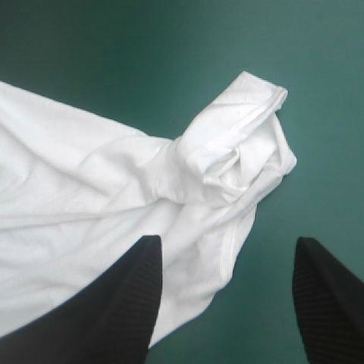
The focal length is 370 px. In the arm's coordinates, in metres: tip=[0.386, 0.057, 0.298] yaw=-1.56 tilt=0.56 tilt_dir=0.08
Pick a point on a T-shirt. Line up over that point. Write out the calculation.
T-shirt: at (66, 197)
Spot straight below the gripper: (233, 248)
Offset right in the image: about -0.154 m
Offset up in the image: about 0.043 m
Image right, in the arm's axes = (cos(yaw), sin(yaw)) = (cos(-1.56), sin(-1.56)) = (0.011, -1.000)
Image up, in the arm's axes = (-sin(yaw), cos(yaw)) = (1.000, 0.011)
Move = offset right * image right + offset up * image up = -0.154 * (0.011, -1.000) + 0.043 * (1.000, 0.011) = (0.041, 0.154) m
Goal = tip + move = (0.386, 0.057) + (0.041, 0.154) = (0.427, 0.211) m
Length of the move = sqrt(0.041^2 + 0.154^2) = 0.159 m
Lined up to begin with (within 0.02 m)? 0.159 >= 0.02, so no
